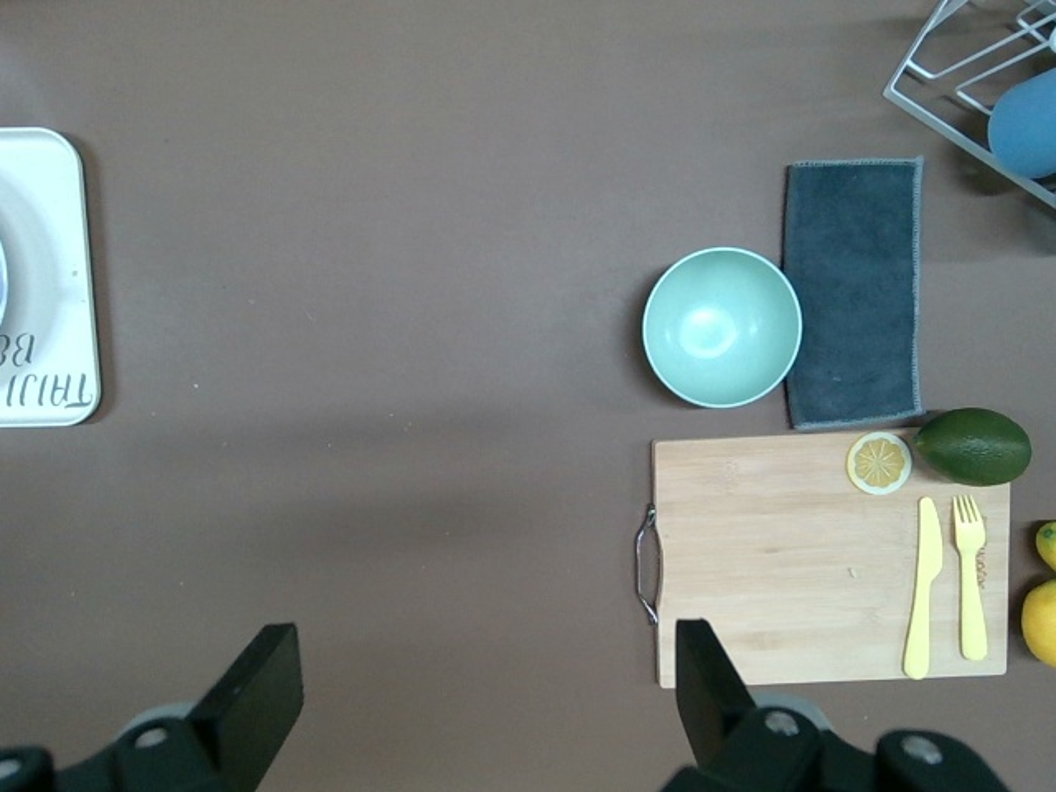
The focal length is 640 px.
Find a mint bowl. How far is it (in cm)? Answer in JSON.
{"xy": [721, 327], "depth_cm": 57.1}
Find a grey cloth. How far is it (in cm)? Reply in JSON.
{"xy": [850, 294], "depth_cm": 57.6}
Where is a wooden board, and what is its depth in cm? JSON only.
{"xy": [776, 561], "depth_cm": 58.9}
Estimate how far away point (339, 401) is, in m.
0.588
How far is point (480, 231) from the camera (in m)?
0.575
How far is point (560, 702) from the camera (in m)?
0.611
